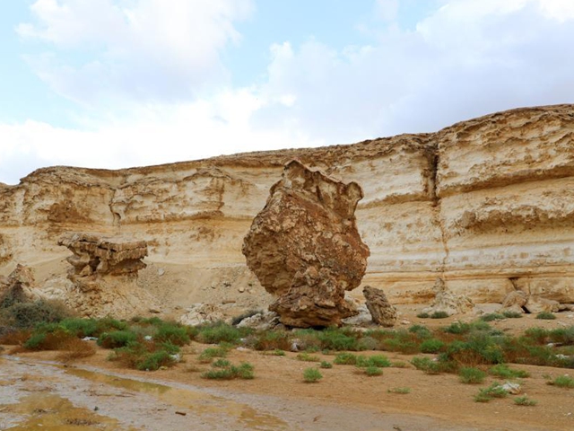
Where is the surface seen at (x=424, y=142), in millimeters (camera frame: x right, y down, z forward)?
(7568, -4019, 23752)

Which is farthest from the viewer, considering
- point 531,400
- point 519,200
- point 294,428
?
point 519,200

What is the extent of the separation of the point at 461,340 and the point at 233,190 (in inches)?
853

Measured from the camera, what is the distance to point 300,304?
1096 centimetres

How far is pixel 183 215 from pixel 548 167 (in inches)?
825

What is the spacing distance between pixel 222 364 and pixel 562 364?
5.45 m

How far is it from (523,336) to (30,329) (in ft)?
39.8

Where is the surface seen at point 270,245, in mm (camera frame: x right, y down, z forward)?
(-486, 879, 12599)

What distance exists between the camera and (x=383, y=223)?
23174 mm

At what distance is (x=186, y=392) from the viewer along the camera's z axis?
5578 millimetres

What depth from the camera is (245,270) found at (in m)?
24.6

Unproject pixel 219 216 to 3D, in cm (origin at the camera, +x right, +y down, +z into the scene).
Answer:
(-445, 9, 2827)

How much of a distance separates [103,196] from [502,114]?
2674cm

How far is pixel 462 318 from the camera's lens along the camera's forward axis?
556 inches

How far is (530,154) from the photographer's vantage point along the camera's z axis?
1915cm

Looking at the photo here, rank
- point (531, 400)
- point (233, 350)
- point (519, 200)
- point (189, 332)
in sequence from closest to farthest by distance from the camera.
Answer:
1. point (531, 400)
2. point (233, 350)
3. point (189, 332)
4. point (519, 200)

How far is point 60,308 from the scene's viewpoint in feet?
44.5

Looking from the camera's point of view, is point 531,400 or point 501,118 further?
point 501,118

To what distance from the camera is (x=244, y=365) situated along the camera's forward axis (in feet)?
22.1

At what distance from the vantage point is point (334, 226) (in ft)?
42.6

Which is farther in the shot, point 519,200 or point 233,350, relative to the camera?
point 519,200

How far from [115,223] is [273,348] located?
25.9 metres

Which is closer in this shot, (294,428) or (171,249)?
(294,428)
